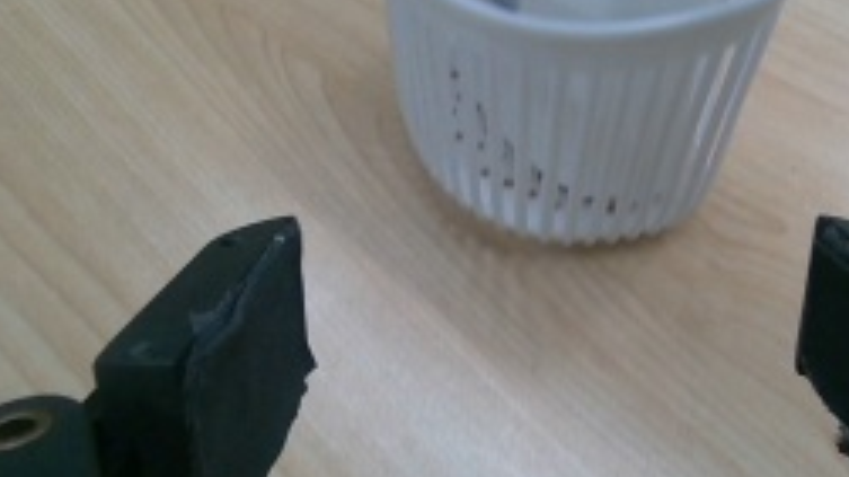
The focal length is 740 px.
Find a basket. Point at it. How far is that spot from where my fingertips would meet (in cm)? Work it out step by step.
Where the fingertips would meet: at (547, 262), depth ≈ 11.2 cm
Basket: at (586, 133), depth ≈ 17.1 cm
Forward = object depth - fingertip depth = 17.1 - 11.2 = 5.9 cm
Right of the fingertips ≈ 1.4 cm
Down from the fingertips ≈ -2.6 cm
Total distance = √(forward² + right² + down²) = √(5.9² + 1.4² + (-2.6)²) = 6.6 cm
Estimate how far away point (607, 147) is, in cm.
17.7
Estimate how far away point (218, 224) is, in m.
0.229
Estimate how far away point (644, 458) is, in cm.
18.7
